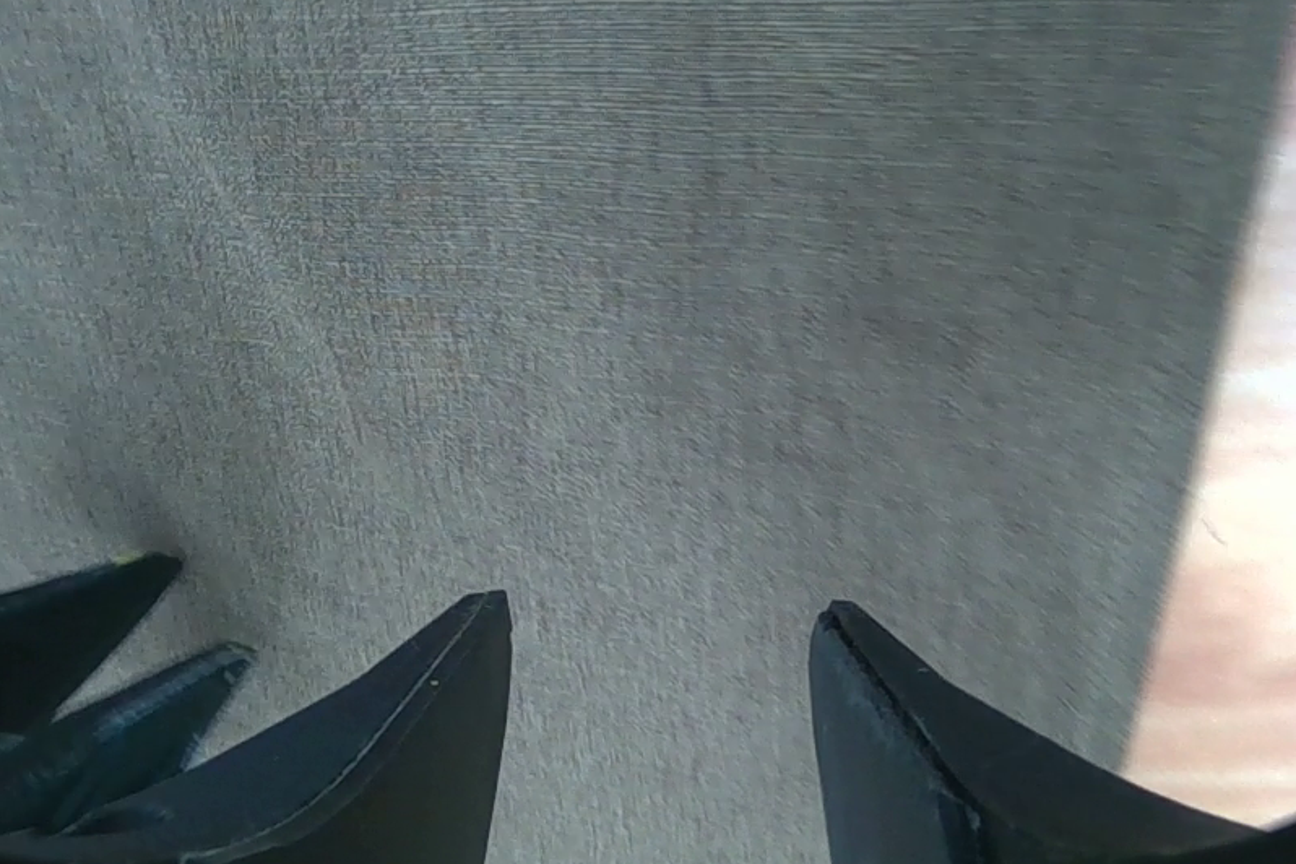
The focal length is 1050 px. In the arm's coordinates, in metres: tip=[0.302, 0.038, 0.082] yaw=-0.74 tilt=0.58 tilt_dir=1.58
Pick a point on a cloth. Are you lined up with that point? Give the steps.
Cloth: pixel (611, 265)
Spot straight below the gripper: (805, 432)
Offset right in the picture ≈ -0.040 m
Offset up in the picture ≈ 0.029 m
Picture right, in the arm's axes = (cos(yaw), sin(yaw)) = (cos(-0.74), sin(-0.74)) = (0.738, -0.674)
Picture up, in the arm's axes = (-sin(yaw), cos(yaw)) = (0.674, 0.738)
Move = offset right × picture right + offset up × picture up = -0.040 × (0.738, -0.674) + 0.029 × (0.674, 0.738) = (-0.010, 0.048) m
Target = tip + move = (0.302, 0.038) + (-0.010, 0.048) = (0.292, 0.086) m
Distance to move = √((-0.010)² + 0.048²) = 0.049 m
Lined up (within 0.02 m)? 0.049 ≥ 0.02, so no
